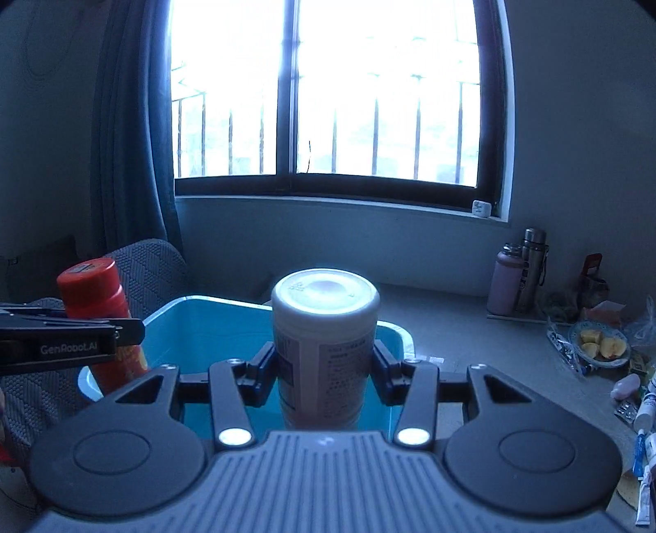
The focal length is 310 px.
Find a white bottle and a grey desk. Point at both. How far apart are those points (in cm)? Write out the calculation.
White bottle: at (324, 328), depth ≈ 9.9 cm
Grey desk: at (459, 328), depth ≈ 67.6 cm
Difference across the image ≈ 33.1 cm
Depth difference = 67.6 - 9.9 = 57.7 cm
Distance = √(difference across the image² + depth difference²) = √(33.1² + 57.7²) = 66.5 cm
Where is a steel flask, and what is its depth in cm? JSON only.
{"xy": [533, 267], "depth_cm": 70.0}
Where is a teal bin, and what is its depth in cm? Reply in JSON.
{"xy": [197, 324], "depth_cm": 39.3}
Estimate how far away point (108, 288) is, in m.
0.161
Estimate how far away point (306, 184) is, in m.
1.032
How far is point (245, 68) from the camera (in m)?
0.953
